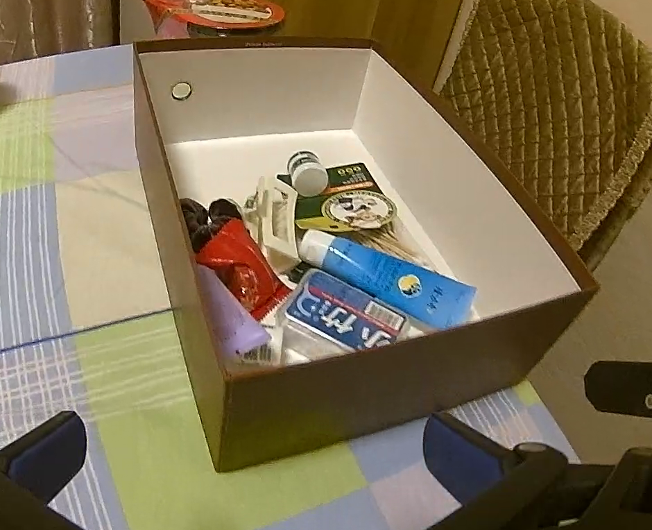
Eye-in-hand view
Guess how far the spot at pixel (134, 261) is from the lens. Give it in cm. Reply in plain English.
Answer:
Looking through the camera, the spot at pixel (134, 261) is about 38.6 cm away.
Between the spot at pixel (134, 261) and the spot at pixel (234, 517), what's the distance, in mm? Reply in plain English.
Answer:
The spot at pixel (134, 261) and the spot at pixel (234, 517) are 214 mm apart.
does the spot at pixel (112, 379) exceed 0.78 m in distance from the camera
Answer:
nope
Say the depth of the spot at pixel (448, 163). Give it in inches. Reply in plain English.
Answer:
Looking through the camera, the spot at pixel (448, 163) is about 16.8 in away.
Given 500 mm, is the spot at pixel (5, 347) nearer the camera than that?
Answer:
yep
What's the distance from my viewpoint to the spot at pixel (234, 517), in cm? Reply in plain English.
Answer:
From the viewpoint of this photo, the spot at pixel (234, 517) is 27.0 cm away.
